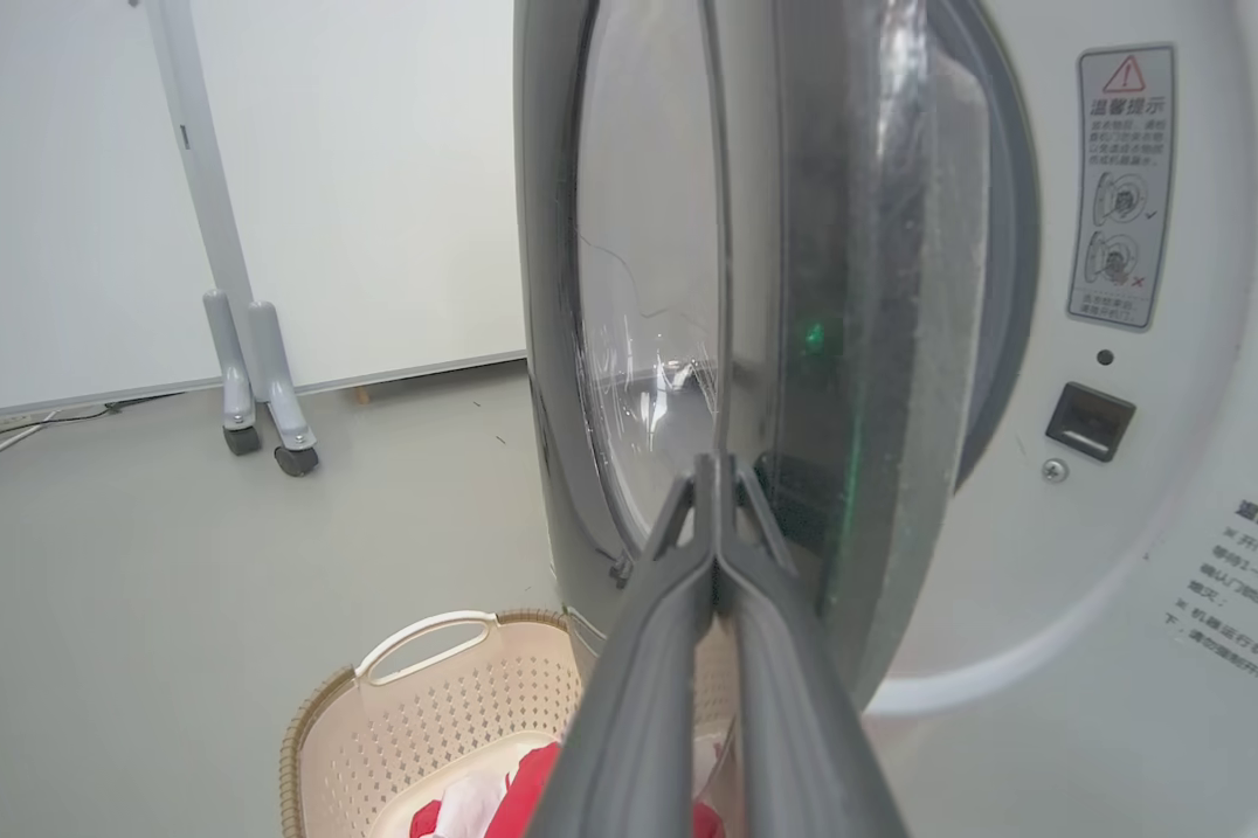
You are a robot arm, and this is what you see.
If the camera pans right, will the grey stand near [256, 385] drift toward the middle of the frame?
No
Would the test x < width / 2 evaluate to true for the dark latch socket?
No
